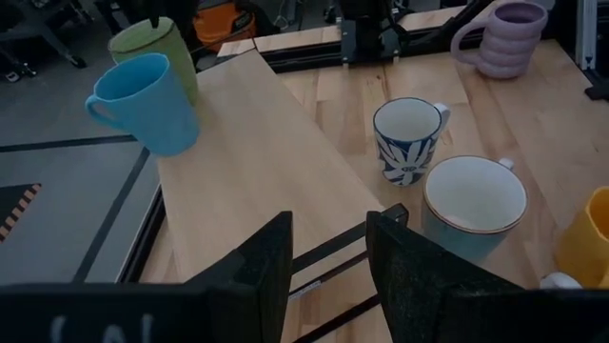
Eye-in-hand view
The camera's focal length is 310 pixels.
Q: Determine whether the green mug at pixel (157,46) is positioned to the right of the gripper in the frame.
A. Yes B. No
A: B. No
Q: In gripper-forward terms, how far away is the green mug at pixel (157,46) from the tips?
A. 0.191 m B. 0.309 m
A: B. 0.309 m
